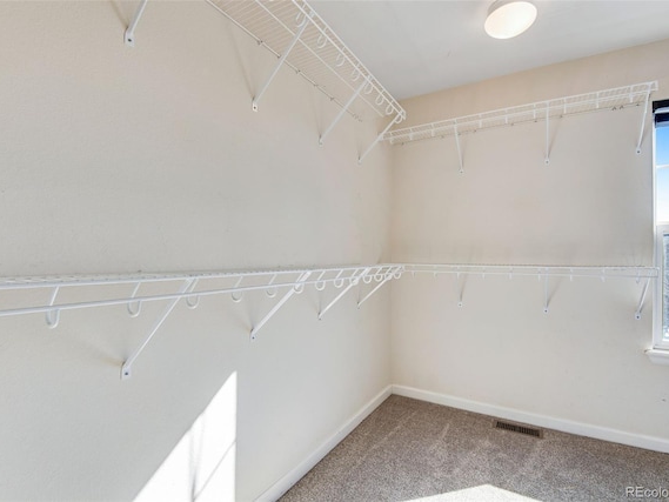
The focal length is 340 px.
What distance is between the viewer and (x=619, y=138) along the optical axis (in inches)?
82.9

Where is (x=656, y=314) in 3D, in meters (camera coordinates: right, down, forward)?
(1.89, 0.37, 2.03)

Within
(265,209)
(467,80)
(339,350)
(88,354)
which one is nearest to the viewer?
(88,354)

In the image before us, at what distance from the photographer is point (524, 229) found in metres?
2.33

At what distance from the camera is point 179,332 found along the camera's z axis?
1125 millimetres

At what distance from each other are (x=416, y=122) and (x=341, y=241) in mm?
1315

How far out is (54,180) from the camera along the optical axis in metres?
0.82

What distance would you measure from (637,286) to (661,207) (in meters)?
0.50

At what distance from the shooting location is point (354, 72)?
1938 mm

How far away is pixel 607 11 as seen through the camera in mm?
1743

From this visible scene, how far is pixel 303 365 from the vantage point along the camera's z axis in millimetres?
1741

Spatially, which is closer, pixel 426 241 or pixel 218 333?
pixel 218 333

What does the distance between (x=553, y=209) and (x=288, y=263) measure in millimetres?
1809

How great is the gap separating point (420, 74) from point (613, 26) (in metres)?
1.03

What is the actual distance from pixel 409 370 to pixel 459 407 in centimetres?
42

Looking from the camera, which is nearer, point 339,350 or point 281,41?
point 281,41

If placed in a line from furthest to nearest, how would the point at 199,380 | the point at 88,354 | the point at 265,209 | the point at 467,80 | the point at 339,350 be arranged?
1. the point at 467,80
2. the point at 339,350
3. the point at 265,209
4. the point at 199,380
5. the point at 88,354

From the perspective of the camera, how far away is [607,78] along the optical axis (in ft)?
7.00

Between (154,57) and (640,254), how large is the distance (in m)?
2.66

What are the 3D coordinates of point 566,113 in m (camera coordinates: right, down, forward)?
(1.50, -0.89, 2.22)

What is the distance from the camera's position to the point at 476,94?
2477 millimetres

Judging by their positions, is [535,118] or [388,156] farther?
[388,156]

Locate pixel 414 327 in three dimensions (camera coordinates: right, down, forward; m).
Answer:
(0.63, 0.61, 2.69)
